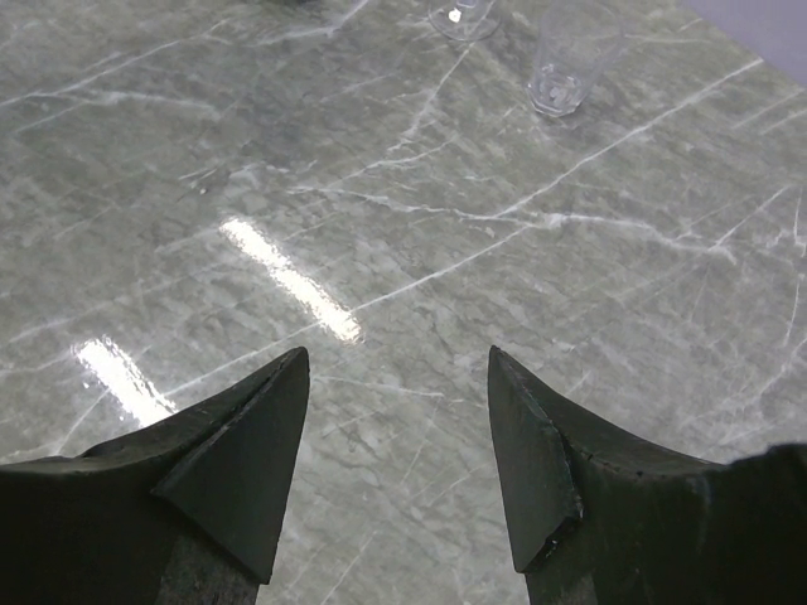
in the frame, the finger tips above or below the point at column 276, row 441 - above
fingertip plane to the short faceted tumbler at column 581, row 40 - 0.394 m
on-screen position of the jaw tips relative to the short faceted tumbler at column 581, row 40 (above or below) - below
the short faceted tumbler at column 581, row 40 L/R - right
